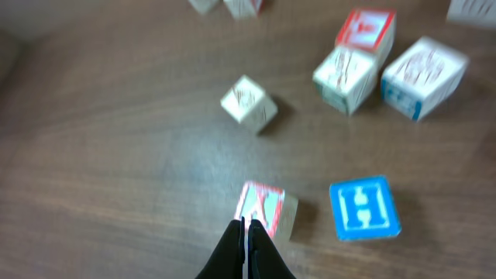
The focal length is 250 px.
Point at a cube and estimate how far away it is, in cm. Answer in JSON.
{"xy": [422, 77], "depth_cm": 14.5}
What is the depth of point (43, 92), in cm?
47.3
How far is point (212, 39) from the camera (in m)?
0.29
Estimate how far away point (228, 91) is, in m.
0.25
